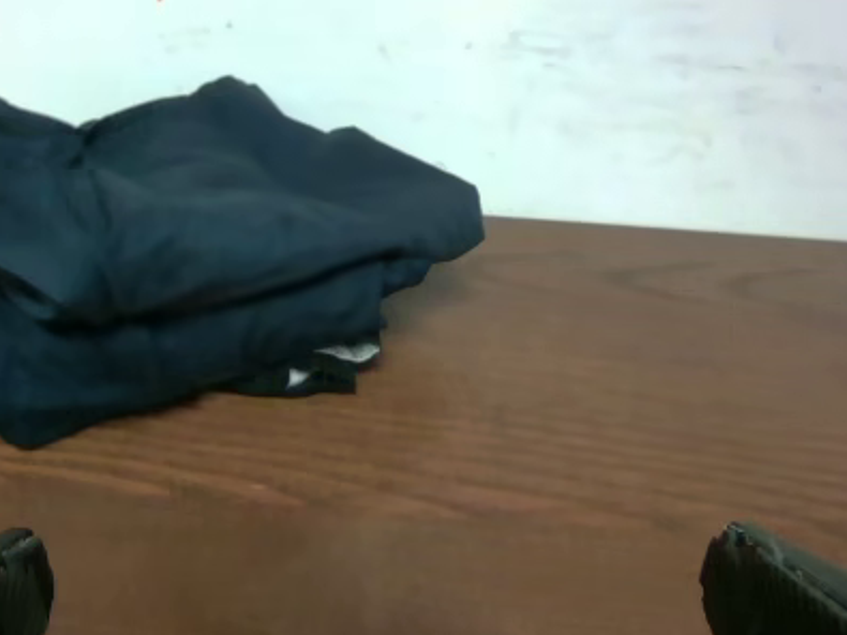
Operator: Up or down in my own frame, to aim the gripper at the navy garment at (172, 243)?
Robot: The gripper should go down.
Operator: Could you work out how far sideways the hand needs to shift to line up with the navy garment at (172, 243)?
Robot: 8.7 centimetres left, approximately.
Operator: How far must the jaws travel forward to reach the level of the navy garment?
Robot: About 20.7 centimetres.
